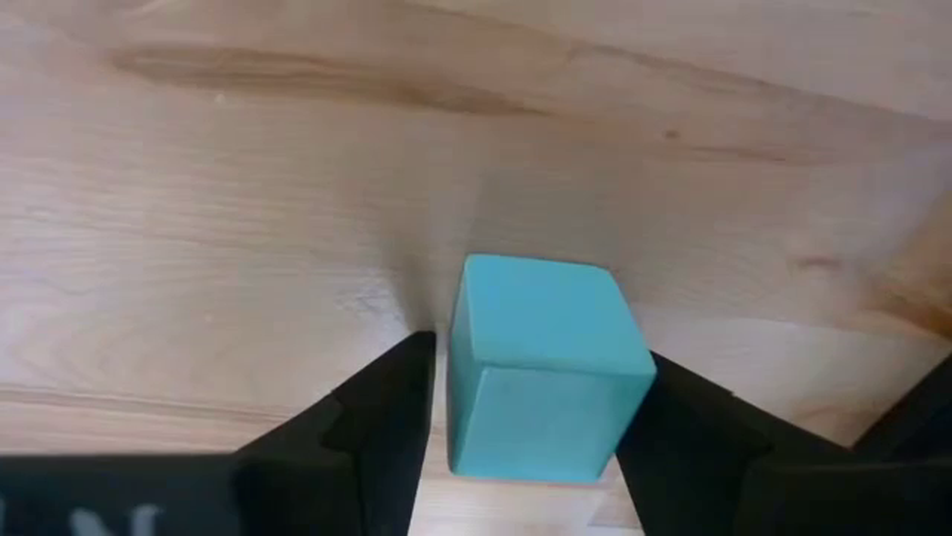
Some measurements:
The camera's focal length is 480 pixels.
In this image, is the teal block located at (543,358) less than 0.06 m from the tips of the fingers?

Yes.

